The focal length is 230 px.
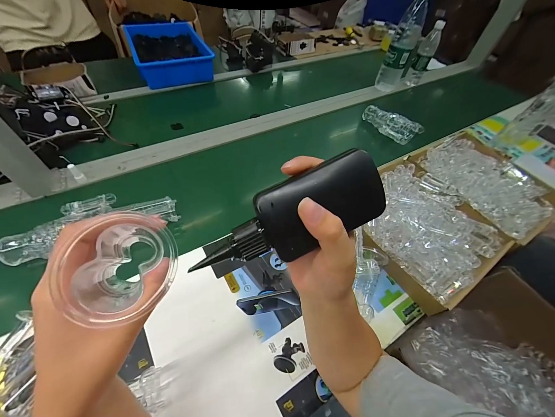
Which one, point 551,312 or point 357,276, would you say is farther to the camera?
point 551,312

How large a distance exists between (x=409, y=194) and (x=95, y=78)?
59.56 inches

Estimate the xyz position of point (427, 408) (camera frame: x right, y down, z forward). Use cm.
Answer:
(15.0, 20.0, 23.3)

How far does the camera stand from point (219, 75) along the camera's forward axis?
37.95 inches

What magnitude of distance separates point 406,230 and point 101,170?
2.479 ft

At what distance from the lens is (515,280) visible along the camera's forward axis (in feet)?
2.004

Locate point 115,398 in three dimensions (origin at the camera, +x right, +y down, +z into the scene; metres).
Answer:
(-0.131, 0.153, 0.189)

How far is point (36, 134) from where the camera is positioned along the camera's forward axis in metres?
0.605

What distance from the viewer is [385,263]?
466 mm

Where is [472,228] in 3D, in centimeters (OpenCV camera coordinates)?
(42.7, 4.3, 51.1)

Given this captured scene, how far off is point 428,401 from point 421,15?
111.7 cm

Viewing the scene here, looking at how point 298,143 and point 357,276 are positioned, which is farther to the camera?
point 298,143

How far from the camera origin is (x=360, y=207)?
0.172 m

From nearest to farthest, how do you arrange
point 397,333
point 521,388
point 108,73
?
point 397,333
point 521,388
point 108,73

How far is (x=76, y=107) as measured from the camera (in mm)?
733

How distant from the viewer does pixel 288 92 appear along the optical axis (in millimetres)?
1437

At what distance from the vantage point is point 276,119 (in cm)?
81.2

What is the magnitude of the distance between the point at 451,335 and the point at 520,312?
180mm

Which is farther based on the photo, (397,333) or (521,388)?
(521,388)

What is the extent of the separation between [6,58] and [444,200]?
175.9cm

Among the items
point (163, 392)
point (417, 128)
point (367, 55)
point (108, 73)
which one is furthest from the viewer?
point (367, 55)

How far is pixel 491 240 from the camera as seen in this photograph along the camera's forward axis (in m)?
0.503

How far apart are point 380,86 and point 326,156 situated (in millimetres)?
481
